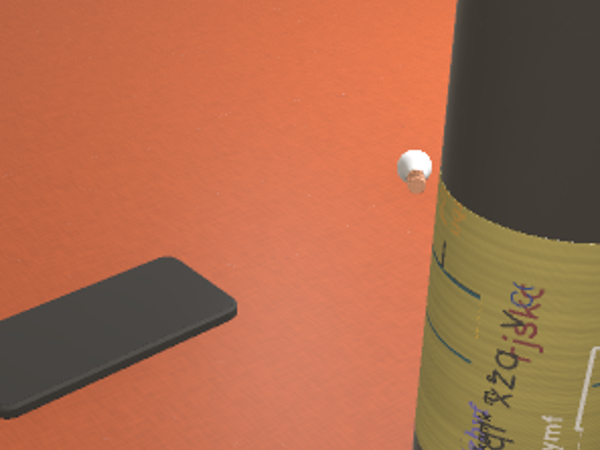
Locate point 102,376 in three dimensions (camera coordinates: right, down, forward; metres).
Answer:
(-0.097, 0.074, 0.511)

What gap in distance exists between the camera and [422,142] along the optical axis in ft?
2.47

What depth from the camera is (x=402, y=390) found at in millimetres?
509

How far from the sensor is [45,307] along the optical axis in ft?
1.81

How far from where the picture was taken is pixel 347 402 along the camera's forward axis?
500 mm

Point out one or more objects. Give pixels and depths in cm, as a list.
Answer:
- phone (86,335): 53.1 cm

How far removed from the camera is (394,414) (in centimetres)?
49.3

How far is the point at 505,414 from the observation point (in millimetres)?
368

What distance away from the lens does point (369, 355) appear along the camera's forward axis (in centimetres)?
53.3

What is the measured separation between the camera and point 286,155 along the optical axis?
2.403 feet

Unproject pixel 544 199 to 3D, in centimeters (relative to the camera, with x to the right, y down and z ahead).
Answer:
(7.5, -0.8, 32.5)
